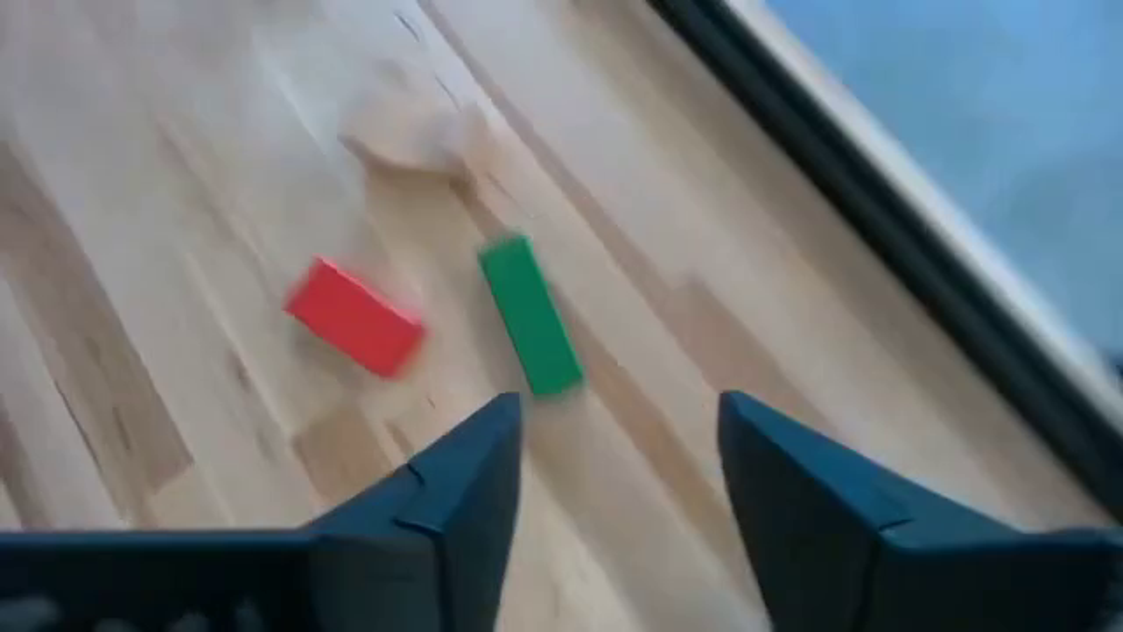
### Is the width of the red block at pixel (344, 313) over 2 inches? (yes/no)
No

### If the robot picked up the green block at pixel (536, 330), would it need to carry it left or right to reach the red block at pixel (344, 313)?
left

